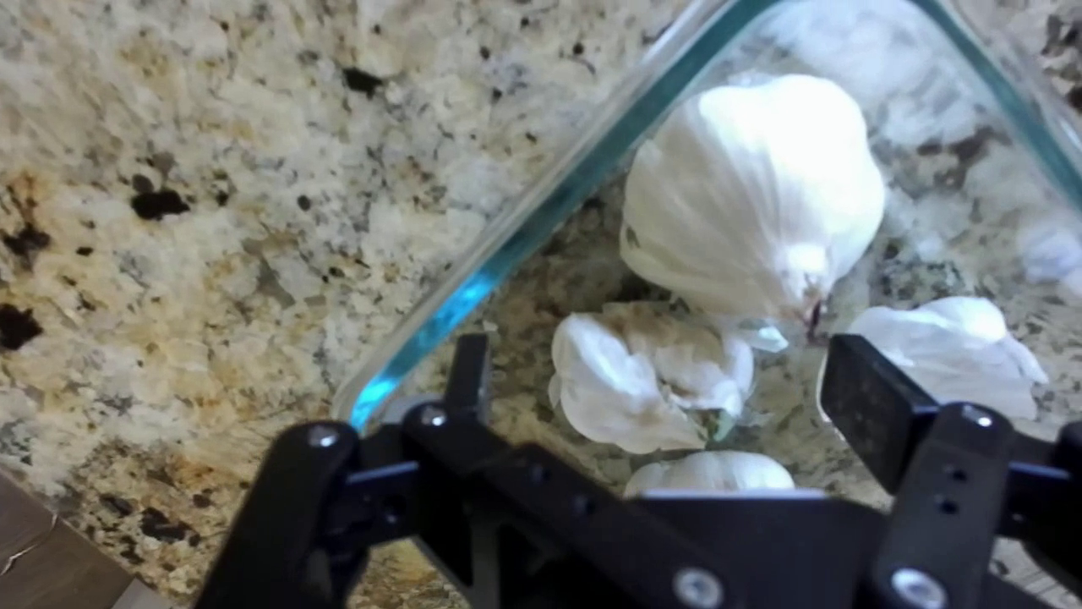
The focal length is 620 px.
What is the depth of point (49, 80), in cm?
17.5
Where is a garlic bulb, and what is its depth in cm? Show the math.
Pixel: (652, 379)
Edge pixels: (552, 345), (737, 418)
Size in pixels = √((737 - 552)² + (418 - 345)²) = 199 px
Real size ≈ 5.3 cm
Distance = focal length · real size / size in pixels = 620 · 5.3 / 199 = 16.5 cm
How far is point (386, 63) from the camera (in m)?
0.168
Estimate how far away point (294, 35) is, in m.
0.166
